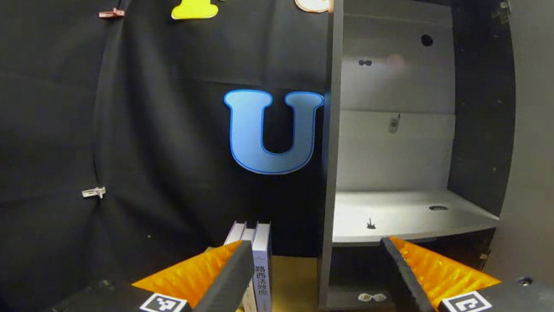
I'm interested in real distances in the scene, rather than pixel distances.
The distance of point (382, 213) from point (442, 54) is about 21.1in.
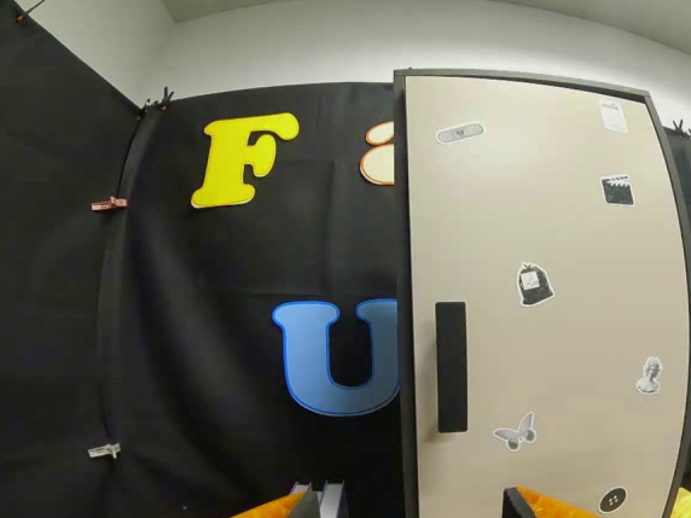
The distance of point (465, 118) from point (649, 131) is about 11.0in.
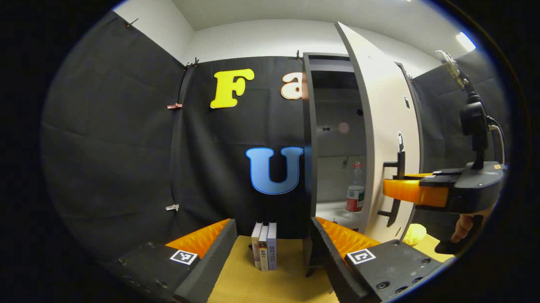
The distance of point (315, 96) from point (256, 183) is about 24.4in.
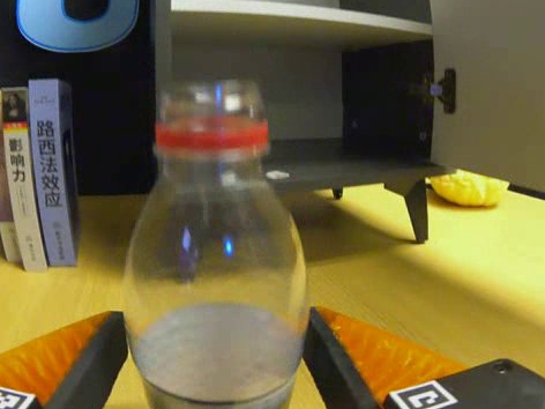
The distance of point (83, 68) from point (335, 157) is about 21.3in.
